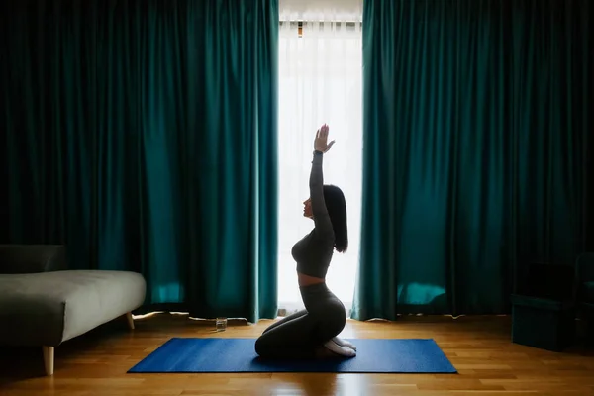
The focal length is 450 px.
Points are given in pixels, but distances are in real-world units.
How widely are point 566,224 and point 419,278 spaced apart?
1315 mm

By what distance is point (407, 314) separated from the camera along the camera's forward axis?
3.84 metres

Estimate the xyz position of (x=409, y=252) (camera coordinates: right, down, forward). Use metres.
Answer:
(0.95, 0.46, 3.84)

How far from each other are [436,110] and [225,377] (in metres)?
2.72

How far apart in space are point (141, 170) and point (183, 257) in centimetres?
82

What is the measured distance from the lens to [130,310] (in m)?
3.33

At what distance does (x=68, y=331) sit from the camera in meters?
2.49

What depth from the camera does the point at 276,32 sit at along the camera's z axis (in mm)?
3814

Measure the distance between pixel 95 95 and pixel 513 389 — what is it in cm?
367

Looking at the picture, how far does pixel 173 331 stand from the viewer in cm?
341

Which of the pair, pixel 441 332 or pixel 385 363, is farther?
pixel 441 332

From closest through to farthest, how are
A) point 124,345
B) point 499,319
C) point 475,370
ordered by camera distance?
point 475,370 → point 124,345 → point 499,319

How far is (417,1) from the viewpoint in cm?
386

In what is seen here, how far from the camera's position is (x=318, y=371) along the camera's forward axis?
8.06ft

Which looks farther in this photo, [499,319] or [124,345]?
[499,319]

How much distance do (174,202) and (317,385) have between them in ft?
7.06

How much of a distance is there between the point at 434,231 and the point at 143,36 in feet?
9.73

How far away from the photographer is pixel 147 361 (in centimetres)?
268

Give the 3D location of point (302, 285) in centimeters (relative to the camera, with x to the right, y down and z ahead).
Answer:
(3, 52, 269)

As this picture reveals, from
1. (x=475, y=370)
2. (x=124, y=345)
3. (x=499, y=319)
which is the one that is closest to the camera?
(x=475, y=370)

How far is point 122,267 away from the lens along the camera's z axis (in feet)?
12.6

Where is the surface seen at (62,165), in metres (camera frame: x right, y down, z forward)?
(-1.98, -0.27, 3.85)

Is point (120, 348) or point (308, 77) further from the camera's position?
point (308, 77)
